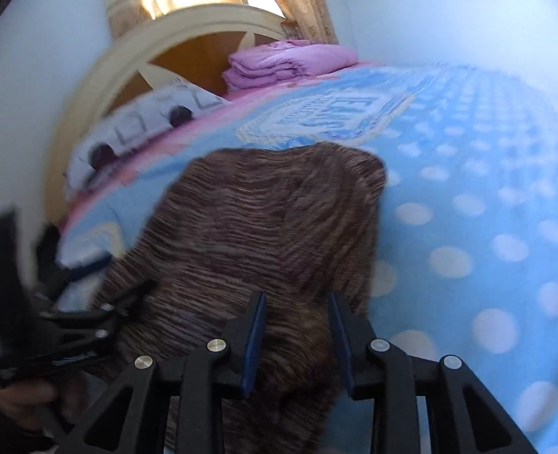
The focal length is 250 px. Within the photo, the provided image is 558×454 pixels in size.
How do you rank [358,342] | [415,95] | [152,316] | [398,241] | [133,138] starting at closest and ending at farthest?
[358,342] < [152,316] < [398,241] < [415,95] < [133,138]

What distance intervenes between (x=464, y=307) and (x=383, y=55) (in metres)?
2.420

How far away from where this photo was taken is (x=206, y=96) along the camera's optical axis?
70.9cm

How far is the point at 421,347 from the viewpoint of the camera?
10.0 cm

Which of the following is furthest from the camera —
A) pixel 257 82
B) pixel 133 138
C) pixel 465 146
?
pixel 257 82

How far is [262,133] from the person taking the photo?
0.415 metres

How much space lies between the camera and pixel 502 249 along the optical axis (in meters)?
0.120

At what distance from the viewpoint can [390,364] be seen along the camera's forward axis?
0.060 m

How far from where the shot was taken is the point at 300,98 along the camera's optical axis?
22.18 inches

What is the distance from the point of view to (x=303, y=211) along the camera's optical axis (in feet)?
0.526

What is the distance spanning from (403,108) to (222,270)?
1.317 ft

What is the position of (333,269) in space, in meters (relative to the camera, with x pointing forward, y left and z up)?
(0.122, -0.027, -0.021)

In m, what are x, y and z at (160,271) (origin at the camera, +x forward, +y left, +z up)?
(0.158, 0.084, -0.031)

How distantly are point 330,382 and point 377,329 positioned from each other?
47 mm

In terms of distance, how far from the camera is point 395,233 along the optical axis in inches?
6.38

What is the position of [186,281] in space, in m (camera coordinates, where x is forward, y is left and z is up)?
(0.144, 0.058, -0.033)

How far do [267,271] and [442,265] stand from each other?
111 millimetres

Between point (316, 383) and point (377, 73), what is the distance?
88.5 centimetres

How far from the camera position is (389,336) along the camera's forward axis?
11.1 centimetres

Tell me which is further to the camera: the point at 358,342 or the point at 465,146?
the point at 465,146

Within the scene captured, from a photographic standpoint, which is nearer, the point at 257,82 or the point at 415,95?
the point at 415,95

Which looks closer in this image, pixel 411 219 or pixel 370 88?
pixel 411 219

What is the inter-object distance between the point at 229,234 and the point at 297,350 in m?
0.097
